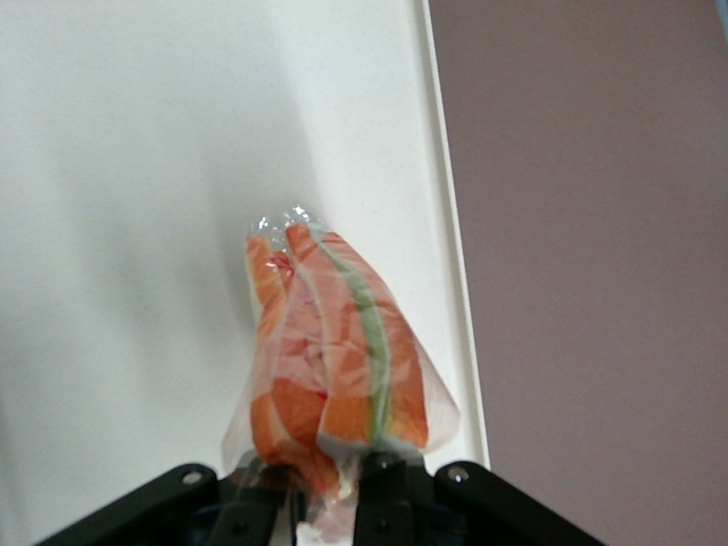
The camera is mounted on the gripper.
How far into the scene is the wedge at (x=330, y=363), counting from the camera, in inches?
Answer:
4.5 inches or so.
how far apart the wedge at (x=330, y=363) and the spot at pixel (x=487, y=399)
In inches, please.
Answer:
Roughly 7.0 inches in a straight line.
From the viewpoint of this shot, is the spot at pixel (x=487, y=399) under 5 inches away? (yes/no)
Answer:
No.
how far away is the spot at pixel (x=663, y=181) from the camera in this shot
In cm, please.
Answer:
I'd estimate 27.1 centimetres.
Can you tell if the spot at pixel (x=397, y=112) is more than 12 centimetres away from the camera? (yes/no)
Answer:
Yes.
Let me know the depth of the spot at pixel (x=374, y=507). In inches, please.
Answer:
Around 3.3 inches.
